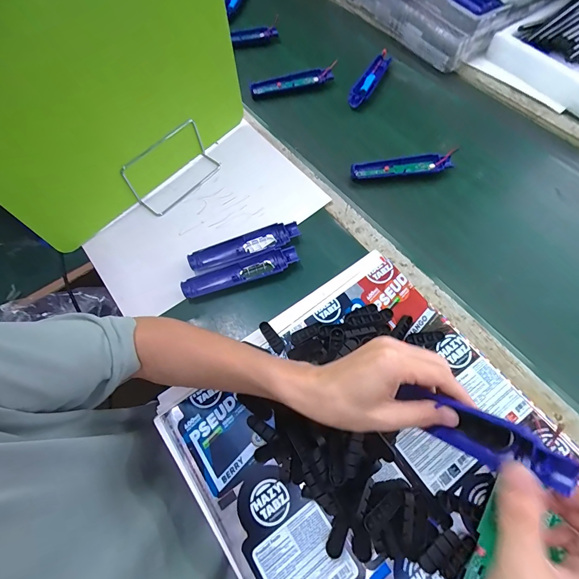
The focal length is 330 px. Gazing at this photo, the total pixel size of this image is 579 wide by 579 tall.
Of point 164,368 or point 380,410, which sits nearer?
point 380,410

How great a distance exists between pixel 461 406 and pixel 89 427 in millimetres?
378

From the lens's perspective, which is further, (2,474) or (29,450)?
(29,450)

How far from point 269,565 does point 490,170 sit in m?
0.676

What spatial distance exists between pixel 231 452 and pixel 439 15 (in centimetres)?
92.2

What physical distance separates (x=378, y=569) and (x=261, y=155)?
597mm

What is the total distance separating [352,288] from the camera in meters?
0.472

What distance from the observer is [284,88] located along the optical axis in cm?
68.4

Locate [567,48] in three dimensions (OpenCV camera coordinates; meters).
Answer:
(0.539, -0.468, 0.640)

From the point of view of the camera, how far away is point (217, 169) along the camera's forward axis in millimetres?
595

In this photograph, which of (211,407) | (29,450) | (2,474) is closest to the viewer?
(2,474)

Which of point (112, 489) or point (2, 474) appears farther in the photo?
point (112, 489)

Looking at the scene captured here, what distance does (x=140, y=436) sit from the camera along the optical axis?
44.0 centimetres

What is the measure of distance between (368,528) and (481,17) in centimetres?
87.5

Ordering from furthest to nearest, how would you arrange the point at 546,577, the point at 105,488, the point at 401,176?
the point at 401,176 → the point at 105,488 → the point at 546,577

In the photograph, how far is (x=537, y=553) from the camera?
20.0cm

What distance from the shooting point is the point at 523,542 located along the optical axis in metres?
0.205

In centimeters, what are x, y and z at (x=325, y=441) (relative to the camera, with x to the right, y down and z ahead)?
(3.9, 16.5, 35.8)

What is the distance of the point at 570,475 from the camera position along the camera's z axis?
0.213m

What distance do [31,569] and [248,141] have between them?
61.3 centimetres

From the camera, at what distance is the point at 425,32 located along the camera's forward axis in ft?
2.258

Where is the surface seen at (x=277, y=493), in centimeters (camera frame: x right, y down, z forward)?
(-1.4, 22.7, 36.8)

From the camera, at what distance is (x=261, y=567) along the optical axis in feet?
1.106
